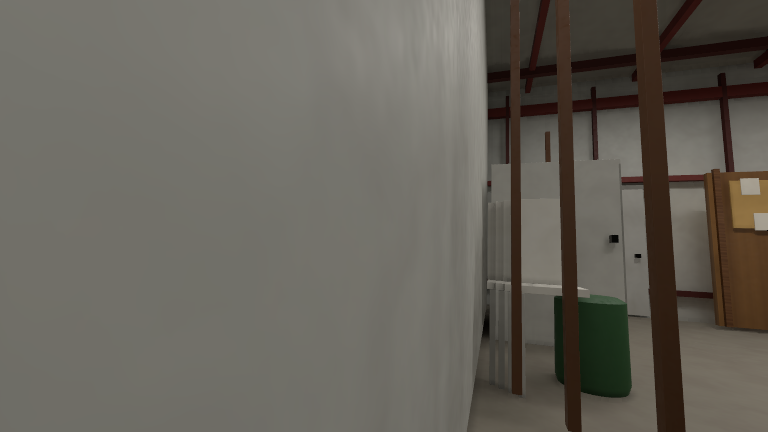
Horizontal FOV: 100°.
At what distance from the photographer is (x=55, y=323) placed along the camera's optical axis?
0.097m

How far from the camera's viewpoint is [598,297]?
232.9cm

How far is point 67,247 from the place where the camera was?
0.326ft

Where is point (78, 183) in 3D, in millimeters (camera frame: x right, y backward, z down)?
(-96, -102, -10)

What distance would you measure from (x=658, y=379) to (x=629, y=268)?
244.58 inches

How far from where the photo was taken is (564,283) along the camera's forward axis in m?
1.136

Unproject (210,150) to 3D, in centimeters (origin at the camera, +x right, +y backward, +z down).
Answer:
(-8.0, -14.9, -3.0)

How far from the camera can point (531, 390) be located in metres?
2.189

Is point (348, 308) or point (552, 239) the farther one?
point (552, 239)

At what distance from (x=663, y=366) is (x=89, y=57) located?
115.9 cm

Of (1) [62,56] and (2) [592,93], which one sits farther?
(2) [592,93]

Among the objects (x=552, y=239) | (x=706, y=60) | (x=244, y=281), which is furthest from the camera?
(x=706, y=60)

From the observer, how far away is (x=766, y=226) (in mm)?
4899

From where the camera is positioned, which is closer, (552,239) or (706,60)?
(552,239)

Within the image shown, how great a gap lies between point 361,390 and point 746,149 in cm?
838.9

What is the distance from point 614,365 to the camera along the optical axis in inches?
84.43

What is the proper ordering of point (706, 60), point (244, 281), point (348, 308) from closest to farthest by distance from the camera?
point (244, 281) → point (348, 308) → point (706, 60)

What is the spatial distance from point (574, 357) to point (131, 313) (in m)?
1.300

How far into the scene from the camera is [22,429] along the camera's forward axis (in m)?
0.090

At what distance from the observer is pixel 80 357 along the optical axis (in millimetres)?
102

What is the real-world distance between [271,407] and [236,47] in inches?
7.87

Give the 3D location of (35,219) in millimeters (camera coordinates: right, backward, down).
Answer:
(-99, -92, 1)

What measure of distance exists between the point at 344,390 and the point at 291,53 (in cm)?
27.0
